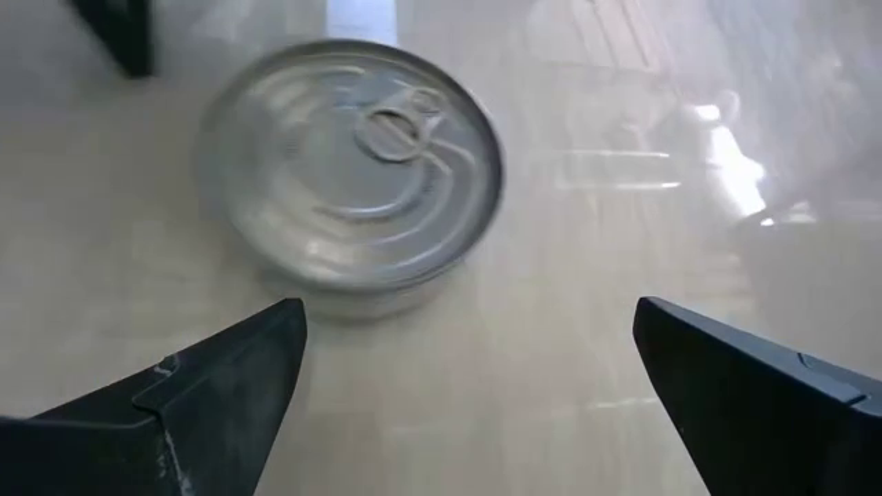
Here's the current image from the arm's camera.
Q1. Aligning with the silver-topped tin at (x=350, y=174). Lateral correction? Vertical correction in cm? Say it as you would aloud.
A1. left four centimetres, then up three centimetres

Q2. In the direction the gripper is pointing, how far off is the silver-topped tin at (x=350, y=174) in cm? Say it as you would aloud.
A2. four centimetres

